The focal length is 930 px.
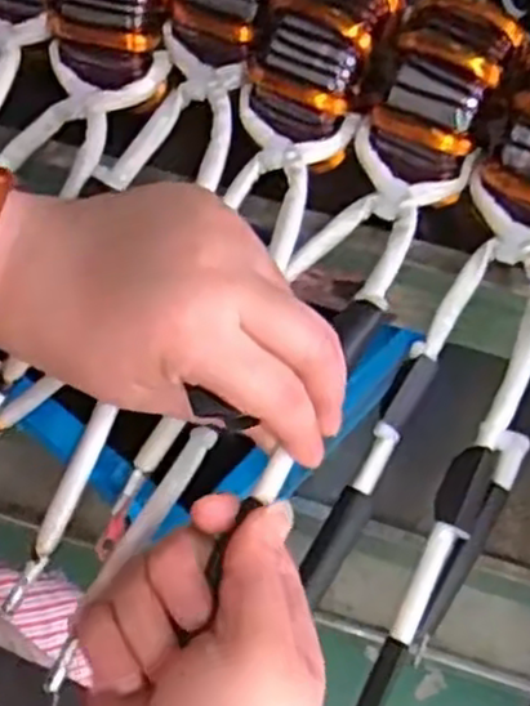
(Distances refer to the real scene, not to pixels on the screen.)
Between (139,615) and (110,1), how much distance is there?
248mm

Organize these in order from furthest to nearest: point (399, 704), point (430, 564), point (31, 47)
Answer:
point (399, 704) → point (31, 47) → point (430, 564)

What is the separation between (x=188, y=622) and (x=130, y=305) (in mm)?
101

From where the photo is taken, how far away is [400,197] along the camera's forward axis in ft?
1.266

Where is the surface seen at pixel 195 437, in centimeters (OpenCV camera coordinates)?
(-2.6, 3.2, 34.9)

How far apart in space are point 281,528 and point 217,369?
0.200 feet

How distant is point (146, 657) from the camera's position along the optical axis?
28.7 centimetres

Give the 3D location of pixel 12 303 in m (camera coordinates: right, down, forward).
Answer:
(-0.083, -0.016, 0.305)

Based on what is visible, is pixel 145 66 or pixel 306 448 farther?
pixel 145 66

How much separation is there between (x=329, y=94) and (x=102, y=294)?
14.6 centimetres

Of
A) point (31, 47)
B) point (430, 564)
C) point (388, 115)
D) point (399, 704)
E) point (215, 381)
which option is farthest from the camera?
point (399, 704)

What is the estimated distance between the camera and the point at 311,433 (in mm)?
317

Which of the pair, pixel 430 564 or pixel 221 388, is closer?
pixel 221 388

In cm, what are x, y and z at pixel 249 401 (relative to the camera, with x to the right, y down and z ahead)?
(-0.5, 1.6, 29.8)

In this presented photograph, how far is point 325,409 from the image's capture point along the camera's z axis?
326 mm

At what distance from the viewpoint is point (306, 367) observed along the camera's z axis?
302mm

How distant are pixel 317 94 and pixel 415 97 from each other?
0.039 meters

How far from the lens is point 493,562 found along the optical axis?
2.444 ft

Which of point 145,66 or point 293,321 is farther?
point 145,66

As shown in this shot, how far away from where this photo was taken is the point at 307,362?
30.1 centimetres

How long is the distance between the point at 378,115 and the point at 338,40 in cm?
3.2

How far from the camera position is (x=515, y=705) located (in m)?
1.153

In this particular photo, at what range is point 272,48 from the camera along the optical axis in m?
0.380
